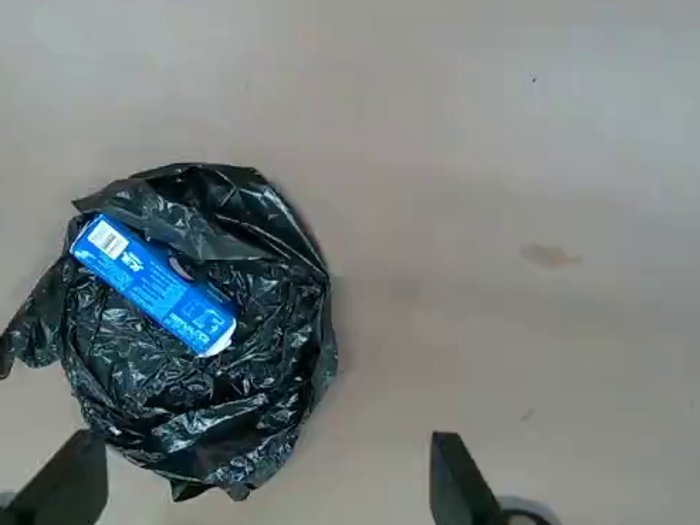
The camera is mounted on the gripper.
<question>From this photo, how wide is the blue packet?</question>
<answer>about 2.4 inches</answer>
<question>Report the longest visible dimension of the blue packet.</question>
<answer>about 7.4 inches</answer>
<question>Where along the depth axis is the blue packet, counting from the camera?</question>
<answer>about 22.0 inches</answer>
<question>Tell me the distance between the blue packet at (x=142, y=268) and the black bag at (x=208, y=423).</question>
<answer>about 8.0 inches</answer>
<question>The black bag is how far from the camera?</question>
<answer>about 25.1 inches</answer>
